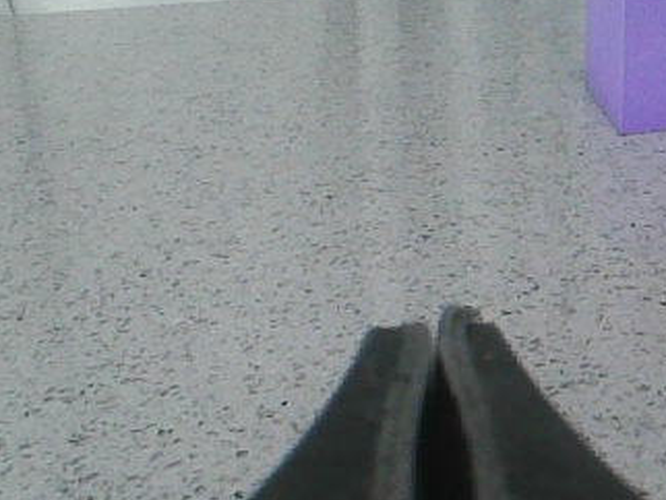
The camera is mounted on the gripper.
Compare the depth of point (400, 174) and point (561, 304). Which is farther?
Point (400, 174).
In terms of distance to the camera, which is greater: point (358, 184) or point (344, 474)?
Point (358, 184).
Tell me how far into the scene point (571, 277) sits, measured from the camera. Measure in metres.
0.301 metres.
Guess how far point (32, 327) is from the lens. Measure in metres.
0.311 metres.
